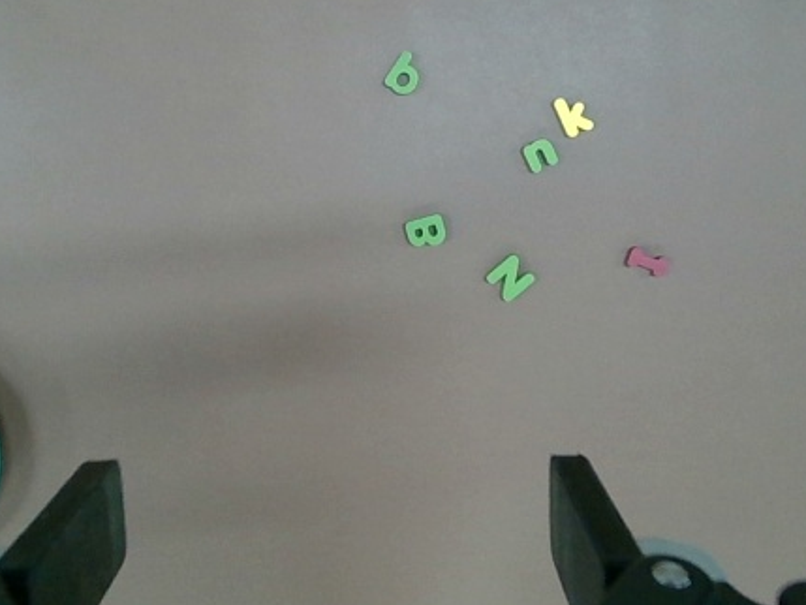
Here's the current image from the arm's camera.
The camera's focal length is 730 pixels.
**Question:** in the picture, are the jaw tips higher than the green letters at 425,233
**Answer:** no

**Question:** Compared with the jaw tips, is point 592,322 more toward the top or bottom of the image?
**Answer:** top

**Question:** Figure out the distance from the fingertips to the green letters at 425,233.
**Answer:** 44.7 cm

